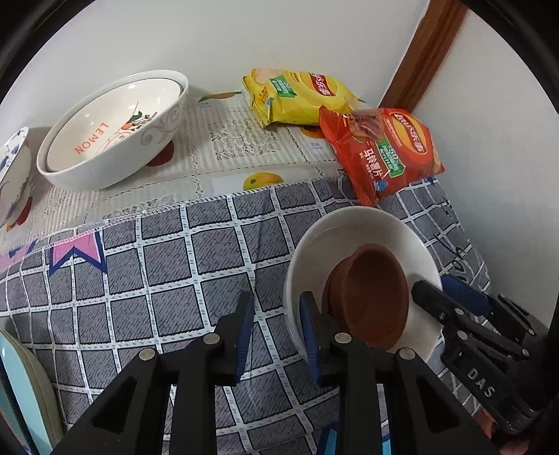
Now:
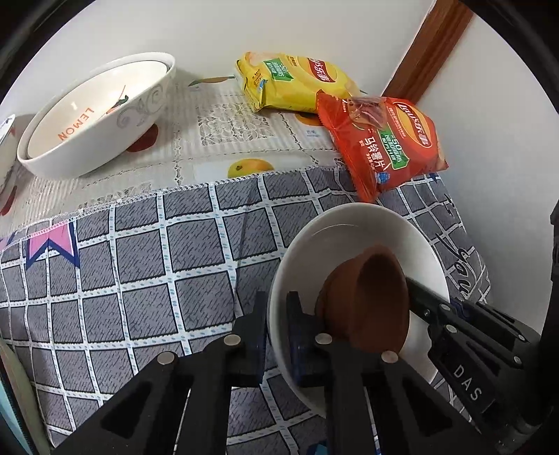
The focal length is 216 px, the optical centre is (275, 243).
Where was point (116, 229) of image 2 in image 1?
[143, 238]
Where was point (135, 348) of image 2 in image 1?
[163, 344]
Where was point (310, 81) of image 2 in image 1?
[313, 97]
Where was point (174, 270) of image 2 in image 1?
[199, 273]
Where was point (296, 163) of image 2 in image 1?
[303, 175]
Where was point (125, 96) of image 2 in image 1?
[138, 112]
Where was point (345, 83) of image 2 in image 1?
[345, 95]
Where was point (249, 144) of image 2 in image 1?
[259, 158]
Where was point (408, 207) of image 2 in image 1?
[406, 211]
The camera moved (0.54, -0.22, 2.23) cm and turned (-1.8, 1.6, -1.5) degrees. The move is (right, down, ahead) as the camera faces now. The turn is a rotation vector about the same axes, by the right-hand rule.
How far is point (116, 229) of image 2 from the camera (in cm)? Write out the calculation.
Match in image 1: (143, 238)
Lens distortion: too large to triangulate
Estimated depth ≈ 12.9 cm
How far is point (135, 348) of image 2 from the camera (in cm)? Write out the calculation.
Match in image 1: (163, 344)
Lens distortion: too large to triangulate
Estimated depth ≈ 10.8 cm
